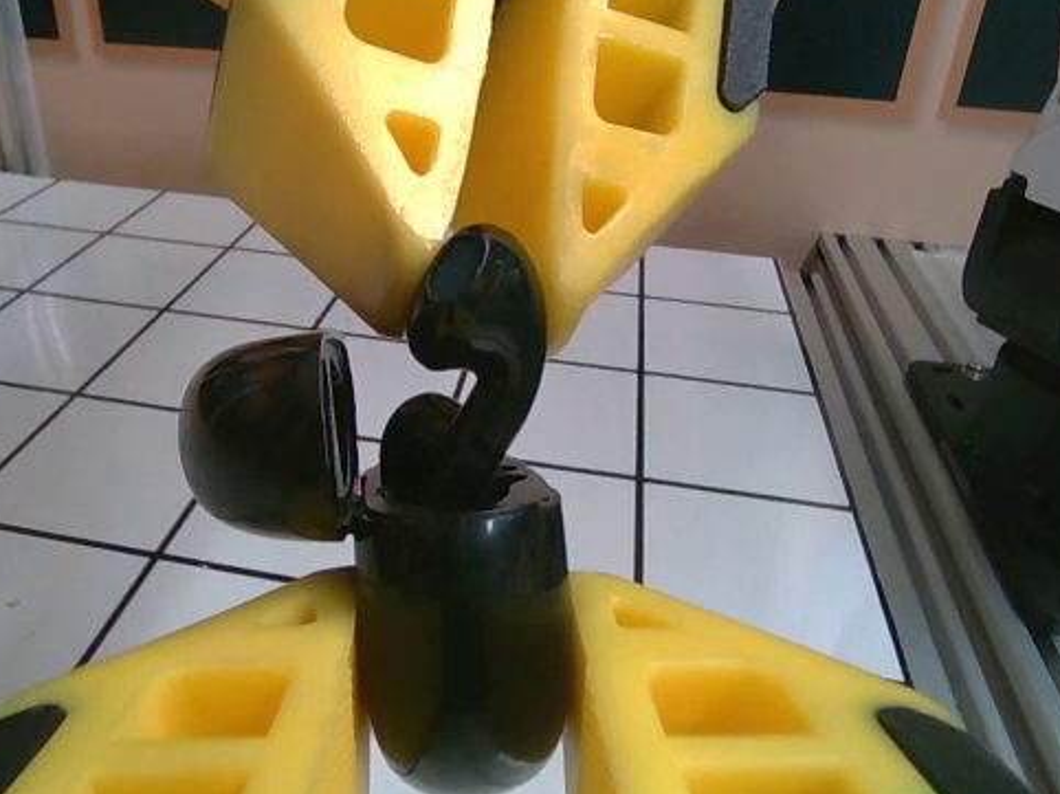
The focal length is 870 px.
Q1. What is the distance between the charging case seen at x=454, y=689 and the black earbud seen at x=480, y=328, measured point to point, in centimetres? No need to be exact. Tell me briefly.
A1. About 3 centimetres.

Q2. Checking: how far is the charging case from my camera right now, in centimetres? No need to be exact. Tell me briefly.
A2. Looks like 7 centimetres.

Q3. What's the lid's width, in centimetres? No need to be exact. Tell me briefly.
A3. Around 2 centimetres, I'd say.

